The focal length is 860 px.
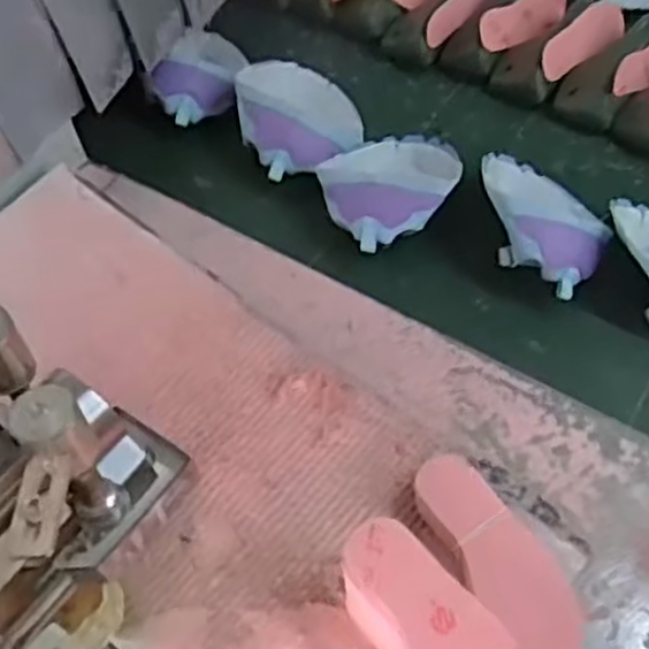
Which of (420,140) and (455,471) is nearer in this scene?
(455,471)

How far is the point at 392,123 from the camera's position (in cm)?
88.2

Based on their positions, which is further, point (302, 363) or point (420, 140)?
point (420, 140)

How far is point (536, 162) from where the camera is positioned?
0.836m

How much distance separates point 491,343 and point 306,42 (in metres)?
0.458

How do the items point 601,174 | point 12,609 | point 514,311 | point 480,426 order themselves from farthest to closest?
point 601,174 > point 514,311 > point 480,426 > point 12,609

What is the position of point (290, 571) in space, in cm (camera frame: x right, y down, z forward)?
(-2.3, 16.8, 58.6)

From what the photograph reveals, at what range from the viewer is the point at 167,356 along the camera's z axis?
0.683 metres

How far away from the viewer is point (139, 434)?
0.533m

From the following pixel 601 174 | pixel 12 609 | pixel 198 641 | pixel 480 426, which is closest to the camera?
pixel 12 609

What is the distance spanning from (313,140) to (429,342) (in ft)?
0.798

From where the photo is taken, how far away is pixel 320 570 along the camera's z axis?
1.926 feet

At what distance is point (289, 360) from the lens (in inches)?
26.84

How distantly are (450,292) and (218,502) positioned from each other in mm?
276

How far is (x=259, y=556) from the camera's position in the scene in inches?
23.37

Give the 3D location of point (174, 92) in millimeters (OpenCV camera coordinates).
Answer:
(-151, -234, 862)

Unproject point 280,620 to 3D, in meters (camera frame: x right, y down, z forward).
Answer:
(-0.029, 0.194, 0.567)

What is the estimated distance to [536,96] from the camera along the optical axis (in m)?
0.867

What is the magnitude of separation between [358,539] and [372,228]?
305mm

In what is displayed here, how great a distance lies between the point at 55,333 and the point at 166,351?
9.3 centimetres

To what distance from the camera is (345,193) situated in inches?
29.89

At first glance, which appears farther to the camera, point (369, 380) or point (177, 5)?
point (177, 5)

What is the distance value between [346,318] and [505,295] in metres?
0.140
